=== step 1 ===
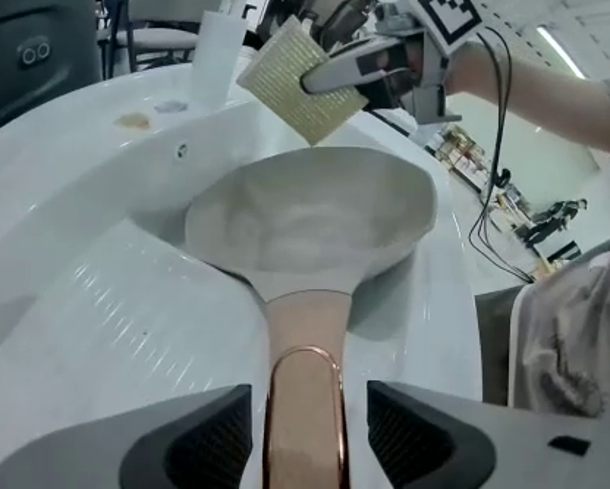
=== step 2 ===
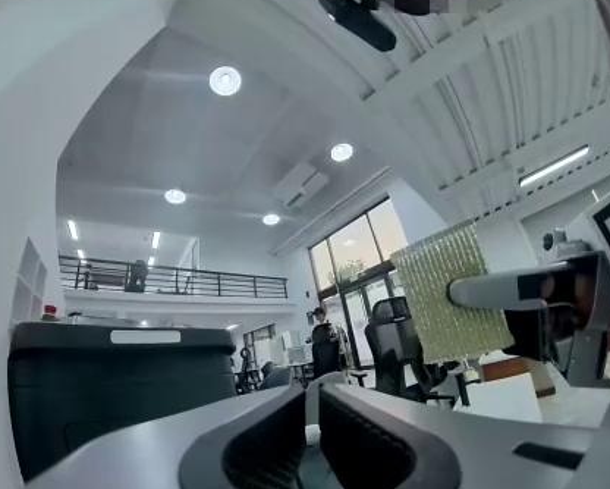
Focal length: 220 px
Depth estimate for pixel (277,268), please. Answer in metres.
7.133 metres
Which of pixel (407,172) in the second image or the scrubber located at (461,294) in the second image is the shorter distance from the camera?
The scrubber located at (461,294) in the second image
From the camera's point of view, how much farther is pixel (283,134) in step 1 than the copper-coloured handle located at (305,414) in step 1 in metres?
0.355 metres
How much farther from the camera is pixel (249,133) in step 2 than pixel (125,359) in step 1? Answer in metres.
3.954 metres
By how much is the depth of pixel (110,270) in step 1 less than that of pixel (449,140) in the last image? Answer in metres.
1.927 metres
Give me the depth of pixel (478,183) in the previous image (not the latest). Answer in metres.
3.511 metres
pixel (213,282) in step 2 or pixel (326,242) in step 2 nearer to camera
Pixel (213,282) in step 2
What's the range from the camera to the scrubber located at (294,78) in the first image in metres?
0.213 metres
